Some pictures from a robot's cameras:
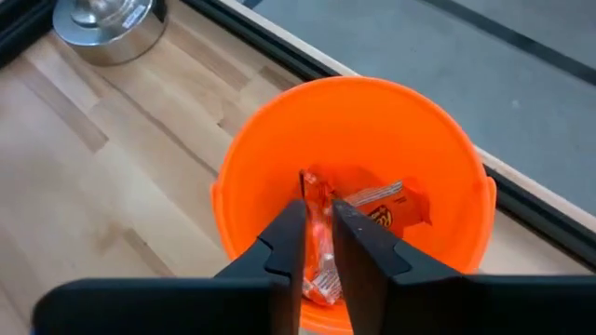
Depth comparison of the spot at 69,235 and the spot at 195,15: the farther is the spot at 195,15.
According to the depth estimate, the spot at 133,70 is 36.2 cm from the camera.
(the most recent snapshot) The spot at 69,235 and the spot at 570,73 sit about 154.6 cm from each other.
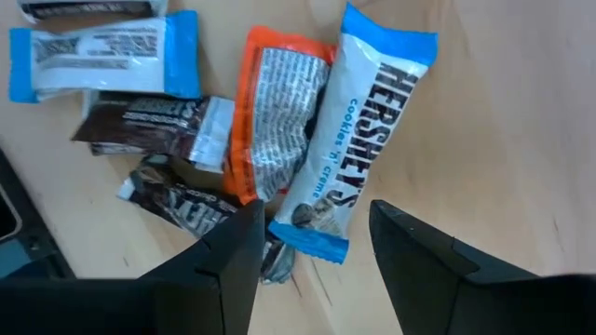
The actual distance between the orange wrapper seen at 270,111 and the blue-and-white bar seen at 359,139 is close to 3.1 cm.
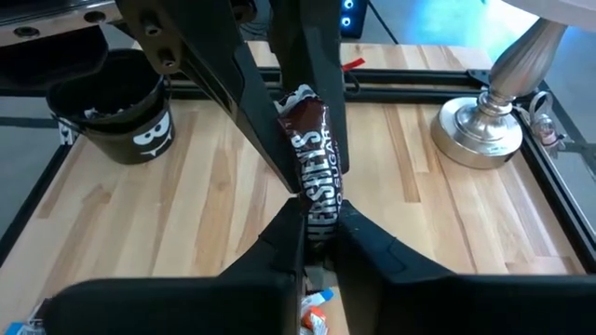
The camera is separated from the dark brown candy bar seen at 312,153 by 9.3 cm.
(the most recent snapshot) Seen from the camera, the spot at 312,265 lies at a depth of 9.5 cm.
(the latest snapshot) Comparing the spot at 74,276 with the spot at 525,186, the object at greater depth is the spot at 525,186.
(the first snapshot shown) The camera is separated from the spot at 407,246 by 6.9 cm.
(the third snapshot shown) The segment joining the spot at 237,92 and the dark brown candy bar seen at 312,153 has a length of 3.0 cm.
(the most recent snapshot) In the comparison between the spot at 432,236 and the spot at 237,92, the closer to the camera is the spot at 237,92.
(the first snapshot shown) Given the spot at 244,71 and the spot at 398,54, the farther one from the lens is the spot at 398,54.
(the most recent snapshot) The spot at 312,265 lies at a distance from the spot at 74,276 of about 39.5 cm.
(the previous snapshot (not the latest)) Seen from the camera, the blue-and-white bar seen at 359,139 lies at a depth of 10.1 cm.
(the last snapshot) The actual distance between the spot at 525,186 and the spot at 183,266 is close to 49.4 cm.
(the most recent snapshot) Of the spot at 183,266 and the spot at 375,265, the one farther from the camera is the spot at 183,266.
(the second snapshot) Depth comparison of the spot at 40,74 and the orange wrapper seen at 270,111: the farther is the spot at 40,74.
